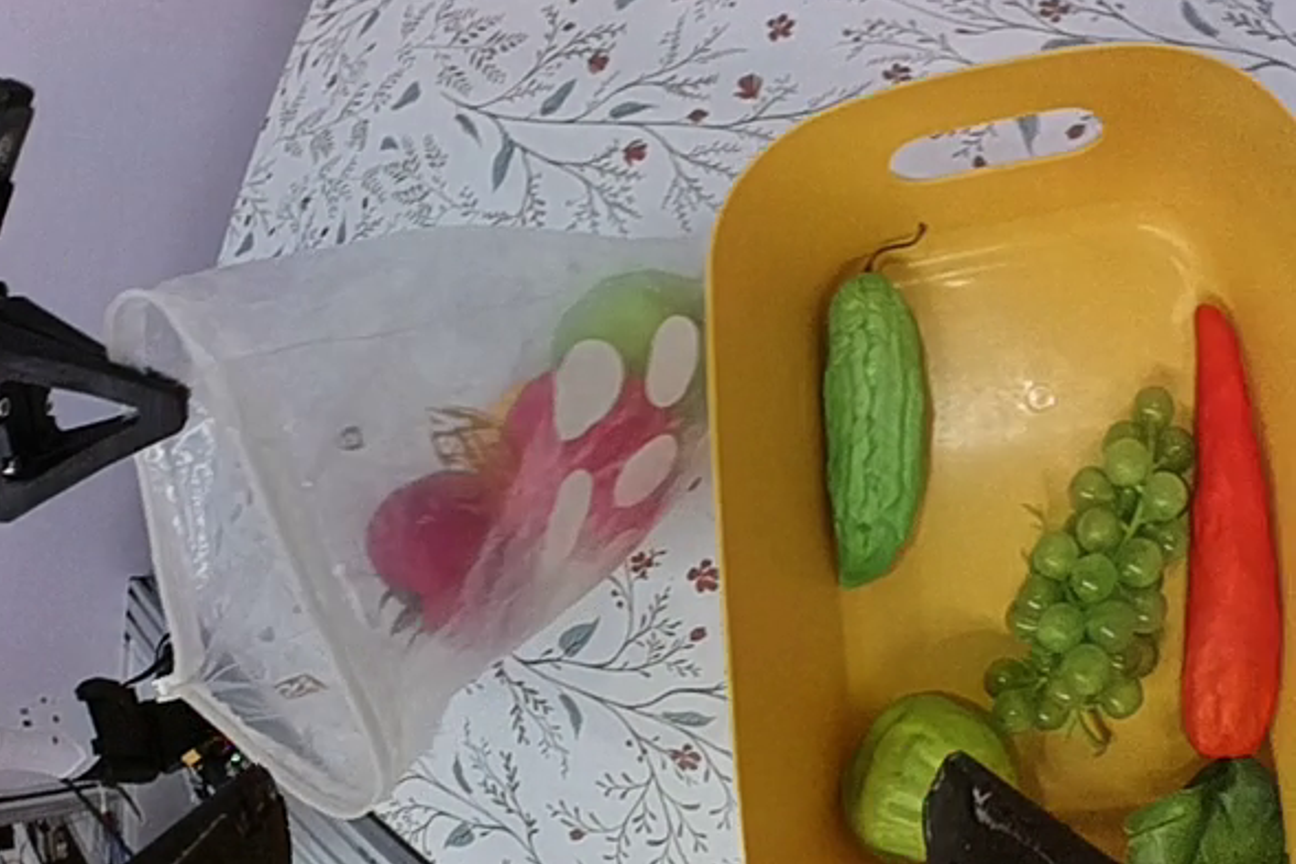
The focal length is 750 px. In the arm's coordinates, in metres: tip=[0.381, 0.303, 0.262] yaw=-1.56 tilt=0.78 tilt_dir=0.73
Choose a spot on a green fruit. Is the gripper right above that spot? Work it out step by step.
Green fruit: pixel (923, 728)
Where the gripper would land: (917, 600)
Gap right in the image ≈ 0.011 m
Gap up in the image ≈ -0.044 m
Image right, in the arm's axes = (cos(yaw), sin(yaw)) = (cos(-1.56), sin(-1.56)) = (0.011, -1.000)
Image up, in the arm's axes = (-sin(yaw), cos(yaw)) = (1.000, 0.011)
Move = gap right * image right + gap up * image up = 0.011 * (0.011, -1.000) + (-0.044) * (1.000, 0.011) = (-0.044, -0.011) m
Goal = tip + move = (0.381, 0.303) + (-0.044, -0.011) = (0.337, 0.292) m
Distance to move = sqrt((-0.044)^2 + (-0.011)^2) = 0.045 m
Lined up (within 0.02 m)? 0.045 >= 0.02, so no
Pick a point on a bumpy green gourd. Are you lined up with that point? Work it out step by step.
Bumpy green gourd: pixel (872, 388)
Where the gripper would land: (917, 600)
Gap right in the image ≈ -0.008 m
Gap up in the image ≈ 0.087 m
Image right, in the arm's axes = (cos(yaw), sin(yaw)) = (cos(-1.56), sin(-1.56)) = (0.011, -1.000)
Image up, in the arm's axes = (-sin(yaw), cos(yaw)) = (1.000, 0.011)
Move = gap right * image right + gap up * image up = -0.008 * (0.011, -1.000) + 0.087 * (1.000, 0.011) = (0.087, 0.009) m
Goal = tip + move = (0.381, 0.303) + (0.087, 0.009) = (0.468, 0.312) m
Distance to move = sqrt(0.087^2 + 0.009^2) = 0.087 m
Lined up (within 0.02 m)? 0.087 >= 0.02, so no
